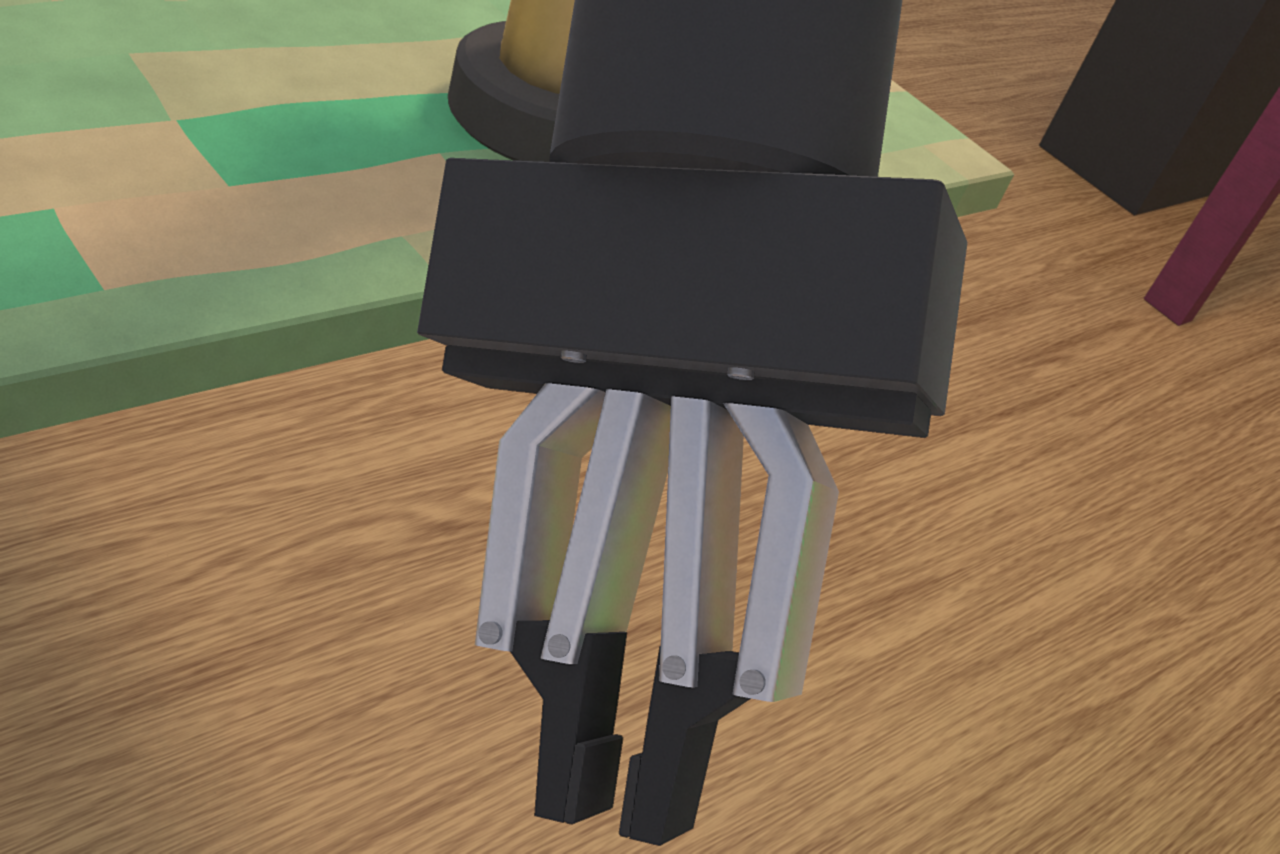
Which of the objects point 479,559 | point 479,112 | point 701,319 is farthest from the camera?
point 479,559

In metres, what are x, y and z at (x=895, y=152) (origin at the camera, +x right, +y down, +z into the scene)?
(0.160, -0.171, 0.818)

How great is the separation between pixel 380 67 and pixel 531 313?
51.6 cm

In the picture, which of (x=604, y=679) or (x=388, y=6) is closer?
(x=604, y=679)

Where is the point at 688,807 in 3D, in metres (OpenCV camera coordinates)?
(0.009, 0.074, 0.255)

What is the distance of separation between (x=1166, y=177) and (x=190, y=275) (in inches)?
109.71

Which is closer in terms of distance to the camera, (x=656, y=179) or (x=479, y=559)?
(x=656, y=179)

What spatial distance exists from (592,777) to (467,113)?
49.4cm

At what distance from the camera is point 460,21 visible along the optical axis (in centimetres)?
79.0

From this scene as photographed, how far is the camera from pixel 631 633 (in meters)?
1.652

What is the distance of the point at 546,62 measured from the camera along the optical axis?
0.670 metres

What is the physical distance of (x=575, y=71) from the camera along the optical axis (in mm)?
254

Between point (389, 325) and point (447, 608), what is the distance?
1.061 m

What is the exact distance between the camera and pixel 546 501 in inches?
10.48

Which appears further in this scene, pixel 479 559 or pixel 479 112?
pixel 479 559

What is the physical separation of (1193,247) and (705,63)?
8.488 ft

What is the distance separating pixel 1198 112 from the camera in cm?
279.9

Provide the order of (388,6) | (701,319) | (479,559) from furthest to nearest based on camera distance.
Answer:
(479,559), (388,6), (701,319)

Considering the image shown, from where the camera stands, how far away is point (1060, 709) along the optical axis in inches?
69.17

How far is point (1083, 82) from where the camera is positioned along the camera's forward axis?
2985mm

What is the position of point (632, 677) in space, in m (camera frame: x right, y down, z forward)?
(-0.009, 0.306, 1.600)

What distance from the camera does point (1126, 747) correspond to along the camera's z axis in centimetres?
173.8

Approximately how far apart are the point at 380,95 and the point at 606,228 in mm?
489
